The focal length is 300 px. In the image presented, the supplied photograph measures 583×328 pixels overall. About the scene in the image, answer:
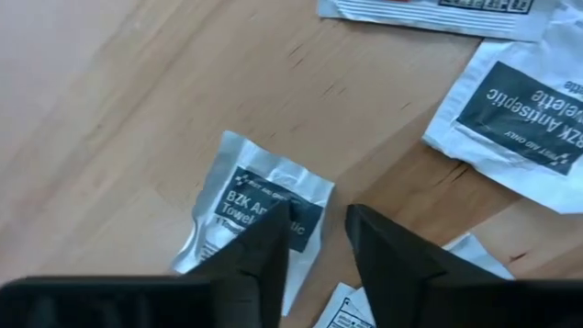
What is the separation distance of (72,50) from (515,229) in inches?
6.53

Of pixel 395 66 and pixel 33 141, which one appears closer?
pixel 395 66

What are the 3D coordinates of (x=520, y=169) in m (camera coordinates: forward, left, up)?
(0.092, -0.072, -0.002)

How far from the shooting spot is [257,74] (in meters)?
0.10

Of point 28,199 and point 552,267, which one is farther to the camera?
point 28,199

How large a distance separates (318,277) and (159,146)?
0.256ft

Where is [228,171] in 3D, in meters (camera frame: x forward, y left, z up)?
(0.108, 0.023, -0.003)

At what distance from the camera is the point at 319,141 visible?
0.10 metres

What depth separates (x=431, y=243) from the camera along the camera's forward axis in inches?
2.81

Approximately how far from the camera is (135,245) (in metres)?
0.12

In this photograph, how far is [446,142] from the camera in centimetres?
9.4

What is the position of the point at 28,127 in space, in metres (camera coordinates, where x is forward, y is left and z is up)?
(0.116, 0.103, 0.014)

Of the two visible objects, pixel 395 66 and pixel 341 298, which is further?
pixel 341 298

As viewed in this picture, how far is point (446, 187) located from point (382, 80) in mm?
42

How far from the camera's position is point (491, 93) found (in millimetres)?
88

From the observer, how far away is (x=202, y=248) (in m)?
0.12

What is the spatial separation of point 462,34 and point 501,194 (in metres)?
0.05

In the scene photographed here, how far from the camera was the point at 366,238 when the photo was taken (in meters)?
0.08

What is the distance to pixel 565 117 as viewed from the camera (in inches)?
3.39

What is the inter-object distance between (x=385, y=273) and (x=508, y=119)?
0.06 meters
